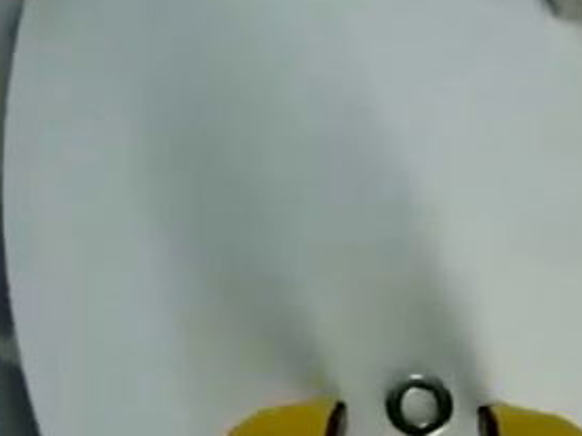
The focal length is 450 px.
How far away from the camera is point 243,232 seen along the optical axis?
0.465 feet

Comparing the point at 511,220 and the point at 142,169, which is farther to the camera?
the point at 142,169

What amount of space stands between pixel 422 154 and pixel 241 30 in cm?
8.8

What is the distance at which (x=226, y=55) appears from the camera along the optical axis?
6.45 inches

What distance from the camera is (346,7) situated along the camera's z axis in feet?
0.520

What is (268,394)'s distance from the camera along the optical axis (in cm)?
12.6

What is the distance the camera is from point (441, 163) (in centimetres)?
13.3

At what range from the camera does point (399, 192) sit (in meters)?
0.134

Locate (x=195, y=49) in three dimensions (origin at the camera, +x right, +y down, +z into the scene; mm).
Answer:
(-41, -66, 169)

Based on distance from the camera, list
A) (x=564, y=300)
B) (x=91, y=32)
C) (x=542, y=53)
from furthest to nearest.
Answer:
(x=91, y=32) > (x=542, y=53) > (x=564, y=300)

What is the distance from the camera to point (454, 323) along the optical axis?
0.119 metres

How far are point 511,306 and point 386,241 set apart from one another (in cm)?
4.2

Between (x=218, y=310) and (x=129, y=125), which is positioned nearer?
(x=218, y=310)

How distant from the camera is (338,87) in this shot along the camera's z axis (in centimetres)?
14.9

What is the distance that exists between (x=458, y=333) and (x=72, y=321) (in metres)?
0.132

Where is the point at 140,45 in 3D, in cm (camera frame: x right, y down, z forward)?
(-6.8, -7.3, 17.7)

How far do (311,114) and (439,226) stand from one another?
5.7cm

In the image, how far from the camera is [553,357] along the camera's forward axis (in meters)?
0.109

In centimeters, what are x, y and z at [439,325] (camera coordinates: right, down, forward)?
(4.1, 3.1, 12.0)

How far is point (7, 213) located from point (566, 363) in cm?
22.0

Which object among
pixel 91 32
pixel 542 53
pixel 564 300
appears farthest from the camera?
pixel 91 32

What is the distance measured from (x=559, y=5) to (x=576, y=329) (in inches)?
4.79

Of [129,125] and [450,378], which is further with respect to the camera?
[129,125]
